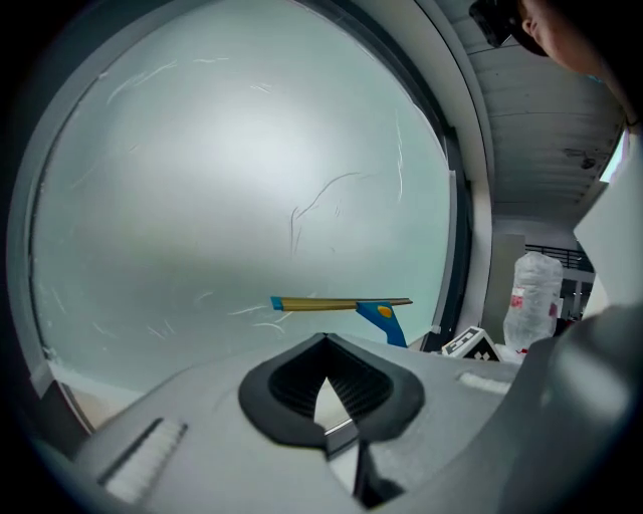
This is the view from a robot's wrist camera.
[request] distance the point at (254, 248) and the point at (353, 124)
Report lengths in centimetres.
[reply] 37
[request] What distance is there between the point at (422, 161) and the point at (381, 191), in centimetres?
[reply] 44
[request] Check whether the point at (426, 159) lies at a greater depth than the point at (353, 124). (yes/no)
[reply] Yes.
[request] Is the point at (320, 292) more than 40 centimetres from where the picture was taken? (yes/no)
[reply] No.
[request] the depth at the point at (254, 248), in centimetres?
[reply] 21
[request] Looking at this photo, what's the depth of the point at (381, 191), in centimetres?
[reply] 37
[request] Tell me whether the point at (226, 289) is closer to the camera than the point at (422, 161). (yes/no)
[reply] Yes.
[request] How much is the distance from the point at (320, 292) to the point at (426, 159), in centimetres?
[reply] 82
